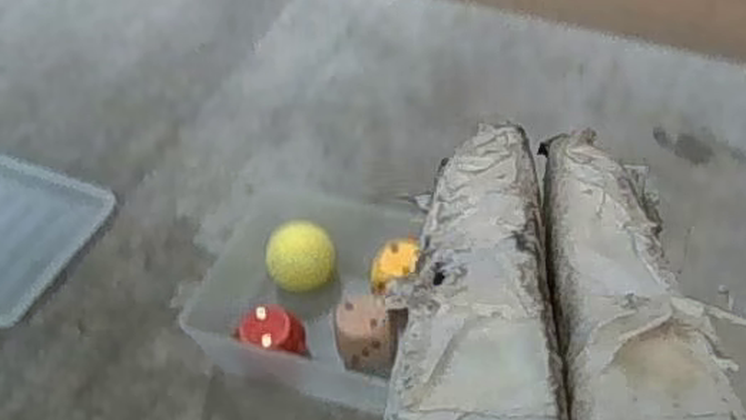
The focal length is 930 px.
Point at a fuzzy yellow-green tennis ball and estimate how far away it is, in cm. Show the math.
Pixel: (298, 255)
Edge pixels: (301, 221), (301, 291)
Apparent span = 291 - 221 = 70 px
Real span: about 6.7 cm
Depth = focal length * real span / apparent span = 930 * 6.7 / 70 = 89.0 cm
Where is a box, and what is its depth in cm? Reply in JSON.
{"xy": [361, 227], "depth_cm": 90.2}
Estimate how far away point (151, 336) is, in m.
0.886
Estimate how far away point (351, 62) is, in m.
1.129
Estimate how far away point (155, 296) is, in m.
0.917
